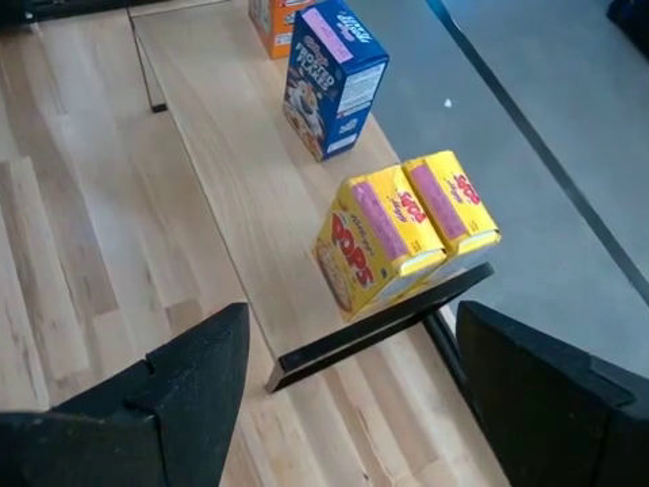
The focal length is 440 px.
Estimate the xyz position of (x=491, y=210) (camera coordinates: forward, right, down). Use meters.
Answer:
(1.714, 0.648, -0.129)

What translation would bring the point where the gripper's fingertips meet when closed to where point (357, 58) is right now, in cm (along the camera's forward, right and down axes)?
(22.1, 1.6, -15.7)

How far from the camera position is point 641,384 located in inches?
2.55

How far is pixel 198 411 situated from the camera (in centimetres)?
7.3

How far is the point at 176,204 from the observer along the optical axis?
54.6 centimetres

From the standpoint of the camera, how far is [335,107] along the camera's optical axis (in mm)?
358

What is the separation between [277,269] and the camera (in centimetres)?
38.1

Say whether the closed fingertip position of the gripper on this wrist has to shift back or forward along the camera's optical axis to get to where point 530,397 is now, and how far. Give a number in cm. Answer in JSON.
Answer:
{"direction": "back", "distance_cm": 3.4}

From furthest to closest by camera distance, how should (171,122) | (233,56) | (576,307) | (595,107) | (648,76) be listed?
(648,76)
(595,107)
(576,307)
(171,122)
(233,56)

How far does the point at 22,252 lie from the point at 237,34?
1.129ft

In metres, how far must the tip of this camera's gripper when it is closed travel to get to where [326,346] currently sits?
0.230

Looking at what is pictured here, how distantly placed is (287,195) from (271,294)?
0.097 metres

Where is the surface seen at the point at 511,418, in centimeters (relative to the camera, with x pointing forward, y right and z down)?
(8.1, 3.5, 3.2)

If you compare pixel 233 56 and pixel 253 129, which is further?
pixel 233 56

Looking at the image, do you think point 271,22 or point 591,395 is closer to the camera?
point 591,395

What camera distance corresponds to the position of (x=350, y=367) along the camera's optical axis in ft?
1.661

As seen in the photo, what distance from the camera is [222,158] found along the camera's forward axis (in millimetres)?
415

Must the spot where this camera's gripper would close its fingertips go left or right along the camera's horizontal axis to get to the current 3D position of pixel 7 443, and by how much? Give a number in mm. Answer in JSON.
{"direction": "left", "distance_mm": 35}

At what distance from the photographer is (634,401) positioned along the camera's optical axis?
0.197ft

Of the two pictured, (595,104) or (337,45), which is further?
(595,104)

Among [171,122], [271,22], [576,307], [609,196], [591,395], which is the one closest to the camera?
[591,395]

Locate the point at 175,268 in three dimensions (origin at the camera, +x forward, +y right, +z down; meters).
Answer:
(0.514, -0.176, 0.029)

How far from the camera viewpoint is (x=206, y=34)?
47.2 cm

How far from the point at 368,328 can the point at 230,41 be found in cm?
34.2

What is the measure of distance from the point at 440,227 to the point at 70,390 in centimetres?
40.3

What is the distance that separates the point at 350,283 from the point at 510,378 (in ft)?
0.836

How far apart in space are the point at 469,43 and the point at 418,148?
2.387 feet
